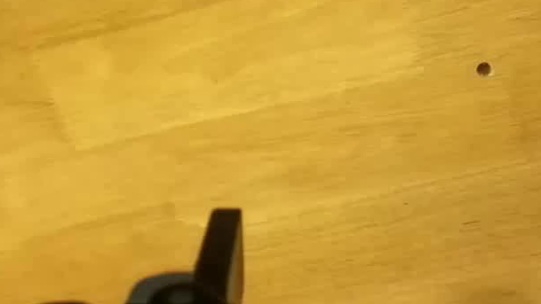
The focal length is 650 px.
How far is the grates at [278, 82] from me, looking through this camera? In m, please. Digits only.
not found
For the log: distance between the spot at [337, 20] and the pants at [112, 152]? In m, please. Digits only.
not in the image
